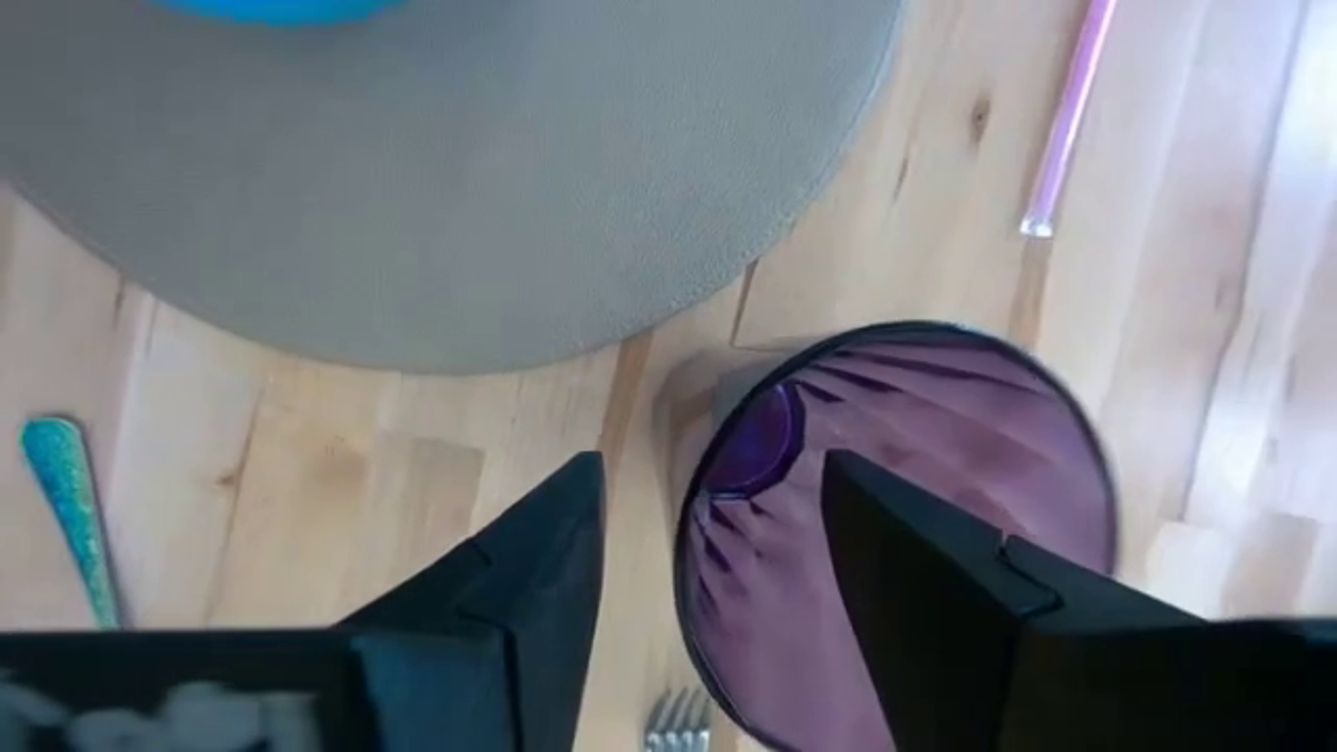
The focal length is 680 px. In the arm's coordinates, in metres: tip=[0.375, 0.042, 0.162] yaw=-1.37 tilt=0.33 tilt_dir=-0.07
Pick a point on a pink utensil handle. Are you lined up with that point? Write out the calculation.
Pink utensil handle: pixel (1037, 226)
Spot straight below the gripper: (652, 396)
Offset right in the image ≈ 0.167 m
Offset up in the image ≈ 0.073 m
Image right, in the arm's axes = (cos(yaw), sin(yaw)) = (cos(-1.37), sin(-1.37)) = (0.199, -0.980)
Image up, in the arm's axes = (-sin(yaw), cos(yaw)) = (0.980, 0.199)
Move = offset right * image right + offset up * image up = 0.167 * (0.199, -0.980) + 0.073 * (0.980, 0.199) = (0.105, -0.149) m
Goal = tip + move = (0.375, 0.042) + (0.105, -0.149) = (0.480, -0.107) m
Distance to move = sqrt(0.105^2 + (-0.149)^2) = 0.182 m
Lined up (within 0.02 m)? 0.182 >= 0.02, so no
